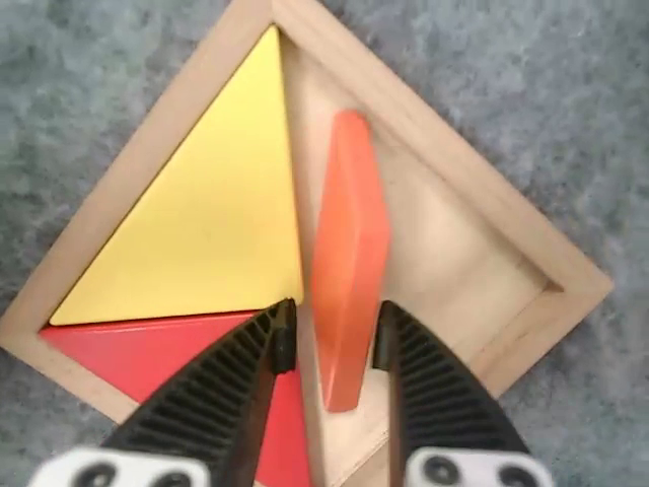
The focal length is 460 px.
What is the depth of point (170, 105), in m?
0.12
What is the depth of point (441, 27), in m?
0.12
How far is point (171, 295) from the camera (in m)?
0.13
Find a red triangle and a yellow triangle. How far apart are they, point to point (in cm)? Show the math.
Red triangle: at (136, 354), depth ≈ 13.2 cm
Yellow triangle: at (206, 244), depth ≈ 12.5 cm
Gap in the image plane ≈ 3.8 cm
Depth gap = 13.2 - 12.5 = 0.7 cm
Total distance = √(gap in the image plane² + depth gap²) = √(3.8² + 0.7²) = 3.9 cm
